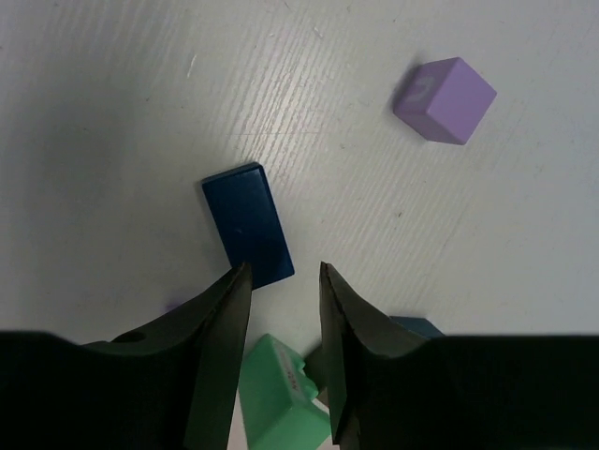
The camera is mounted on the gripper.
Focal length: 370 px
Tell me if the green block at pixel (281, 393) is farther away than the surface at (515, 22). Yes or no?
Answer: No.
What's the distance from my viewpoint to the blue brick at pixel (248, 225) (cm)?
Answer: Around 18 centimeters.
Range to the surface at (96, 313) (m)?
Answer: Around 0.18 meters.
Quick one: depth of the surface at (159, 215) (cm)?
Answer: Around 18 centimeters.
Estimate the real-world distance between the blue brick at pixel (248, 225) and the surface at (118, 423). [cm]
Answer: Around 13 centimeters.
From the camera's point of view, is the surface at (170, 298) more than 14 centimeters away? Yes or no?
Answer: Yes.
